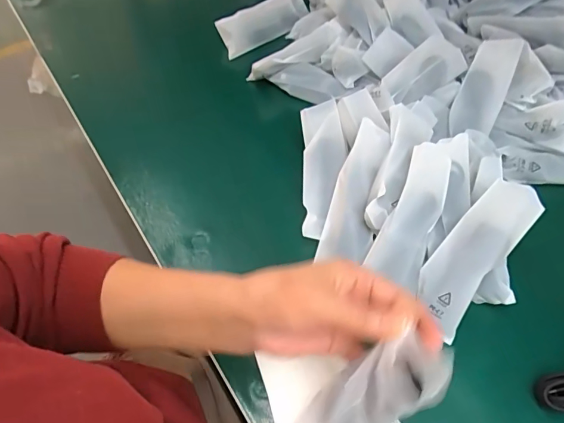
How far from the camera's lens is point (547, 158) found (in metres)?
0.474

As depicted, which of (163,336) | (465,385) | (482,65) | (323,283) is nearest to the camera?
(323,283)

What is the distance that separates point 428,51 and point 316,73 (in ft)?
0.465

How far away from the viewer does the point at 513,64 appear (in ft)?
1.616

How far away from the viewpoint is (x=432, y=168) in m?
0.412

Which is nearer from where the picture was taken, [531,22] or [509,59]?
[509,59]

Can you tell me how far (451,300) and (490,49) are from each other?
0.311 meters

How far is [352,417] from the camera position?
0.287 meters

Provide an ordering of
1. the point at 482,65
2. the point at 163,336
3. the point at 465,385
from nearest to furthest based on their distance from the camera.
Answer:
the point at 163,336 < the point at 465,385 < the point at 482,65

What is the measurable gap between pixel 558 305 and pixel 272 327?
0.983 ft

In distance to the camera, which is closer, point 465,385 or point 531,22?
point 465,385

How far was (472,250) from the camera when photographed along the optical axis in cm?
38.1

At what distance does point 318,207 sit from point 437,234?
0.405 ft

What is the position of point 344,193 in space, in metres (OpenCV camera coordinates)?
(0.065, -0.018, 0.440)

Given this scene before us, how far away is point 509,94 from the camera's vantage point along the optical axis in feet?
1.627

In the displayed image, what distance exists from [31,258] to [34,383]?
6.09 inches

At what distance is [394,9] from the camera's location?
584 mm

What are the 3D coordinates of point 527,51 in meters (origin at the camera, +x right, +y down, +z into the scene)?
(0.288, -0.187, 0.506)

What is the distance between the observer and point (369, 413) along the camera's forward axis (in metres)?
0.277

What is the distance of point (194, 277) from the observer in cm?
31.3

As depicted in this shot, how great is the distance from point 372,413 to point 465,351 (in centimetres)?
15.6

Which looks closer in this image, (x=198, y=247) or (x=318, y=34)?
(x=198, y=247)

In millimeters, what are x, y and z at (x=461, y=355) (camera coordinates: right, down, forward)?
(167, 135, 385)
